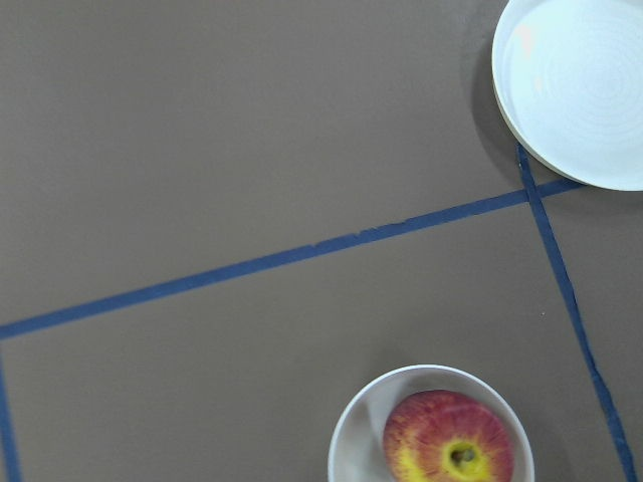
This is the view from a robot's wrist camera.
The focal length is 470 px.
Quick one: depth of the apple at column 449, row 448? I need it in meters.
about 0.269 m
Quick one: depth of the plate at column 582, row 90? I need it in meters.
about 0.354 m
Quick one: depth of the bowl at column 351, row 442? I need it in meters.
about 0.300 m
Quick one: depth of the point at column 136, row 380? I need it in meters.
about 0.322 m
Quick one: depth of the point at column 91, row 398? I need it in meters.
about 0.320 m
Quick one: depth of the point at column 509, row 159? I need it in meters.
about 0.348 m
